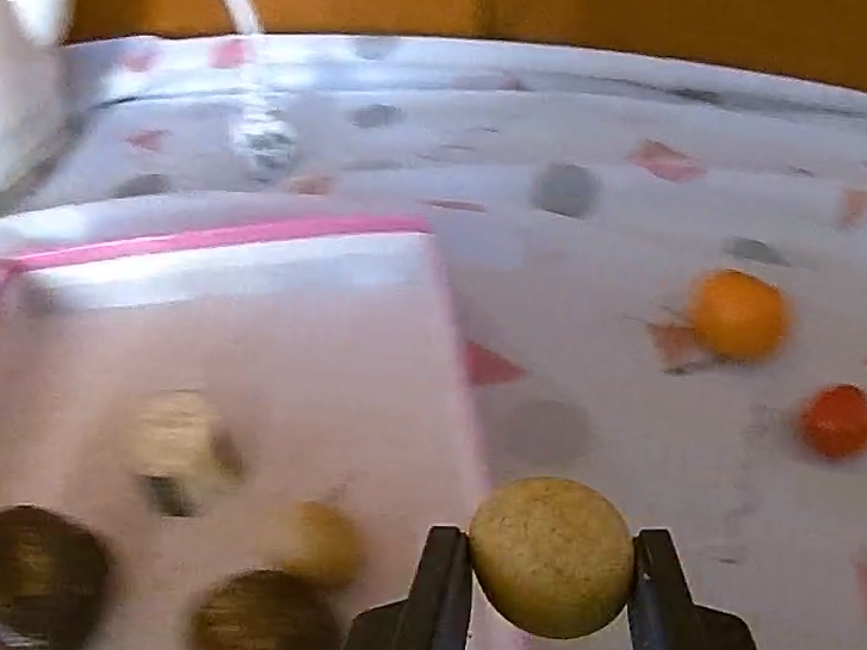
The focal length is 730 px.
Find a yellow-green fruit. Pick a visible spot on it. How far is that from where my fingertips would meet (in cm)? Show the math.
Where the fingertips would meet: at (542, 544), depth: about 13.1 cm
Yellow-green fruit: at (547, 538), depth: about 10.8 cm
Ahead = object depth - fingertip depth = 10.8 - 13.1 = -2.3 cm
Right of the fingertips: about 0.1 cm
Down from the fingertips: about -0.7 cm
Total distance = sqrt(ahead^2 + right^2 + down^2) = sqrt((-2.3)^2 + 0.1^2 + (-0.7)^2) = 2.4 cm
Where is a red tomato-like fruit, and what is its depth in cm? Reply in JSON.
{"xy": [838, 420], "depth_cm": 25.6}
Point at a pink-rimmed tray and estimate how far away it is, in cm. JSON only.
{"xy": [315, 334], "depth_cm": 26.9}
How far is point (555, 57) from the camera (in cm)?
44.1
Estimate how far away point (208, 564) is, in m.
0.196
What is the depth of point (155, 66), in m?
0.392
